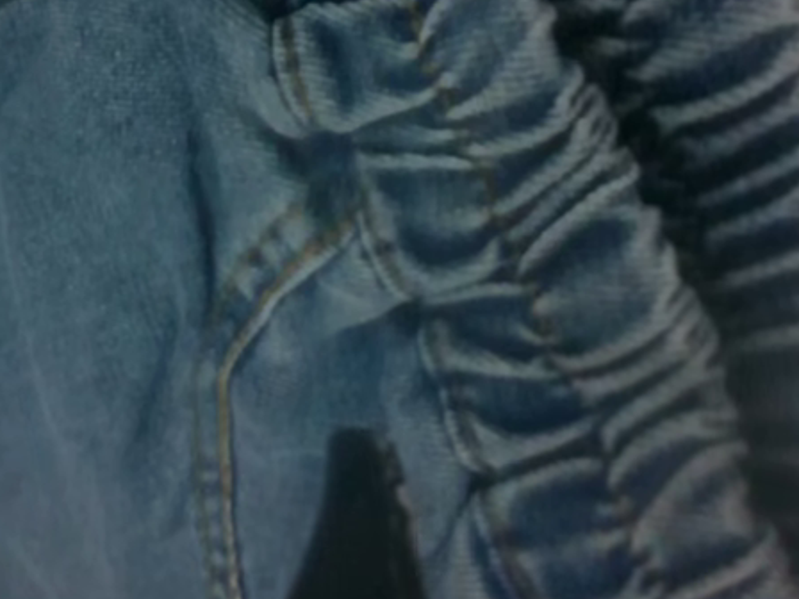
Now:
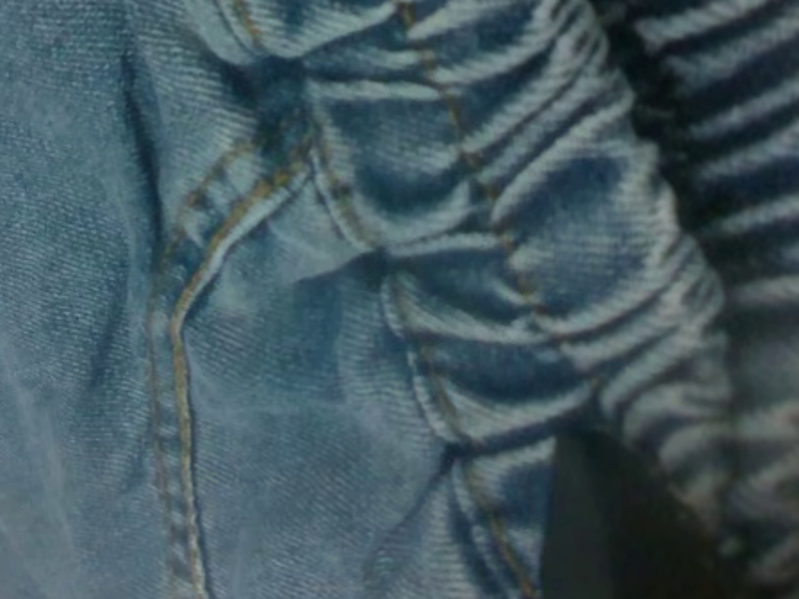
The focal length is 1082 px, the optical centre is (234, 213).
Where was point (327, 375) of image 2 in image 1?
[374, 412]
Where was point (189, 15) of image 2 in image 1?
[252, 96]
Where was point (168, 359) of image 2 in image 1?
[212, 409]
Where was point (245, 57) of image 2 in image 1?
[300, 132]
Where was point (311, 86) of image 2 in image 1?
[358, 157]
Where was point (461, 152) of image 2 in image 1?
[492, 214]
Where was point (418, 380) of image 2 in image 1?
[448, 415]
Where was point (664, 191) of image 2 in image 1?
[667, 249]
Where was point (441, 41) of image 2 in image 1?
[475, 122]
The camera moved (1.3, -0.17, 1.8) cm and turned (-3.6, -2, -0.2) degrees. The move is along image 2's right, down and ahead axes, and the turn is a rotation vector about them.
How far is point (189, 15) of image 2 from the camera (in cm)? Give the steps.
Same point in image 1: (252, 96)
Lens distortion: small
With the camera's turn undone = (252, 96) rotated by (3.6, 2, 0.2) degrees = (291, 27)
Disparity in x = 291 - 189 = 102 px
Pixels from centre = 291 - 234 = 57 px
Depth = (focal length * move right - pixels from centre * move ahead) / disparity = (1082 * 1.3 - 57 * 1.8) / 102 = (1406.6 - 102.6) / 102 = 1304 / 102 = 12.8 cm
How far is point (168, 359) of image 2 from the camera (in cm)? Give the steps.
Same point in image 1: (212, 409)
Lens distortion: small
With the camera's turn undone = (212, 409) rotated by (3.6, 2, 0.2) degrees = (249, 339)
Disparity in x = 249 - 168 = 81 px
Pixels from centre = 249 - 234 = 15 px
Depth = (focal length * move right - pixels from centre * move ahead) / disparity = (1082 * 1.3 - 15 * 1.8) / 81 = (1406.6 - 27) / 81 = 1379.6 / 81 = 17.0 cm
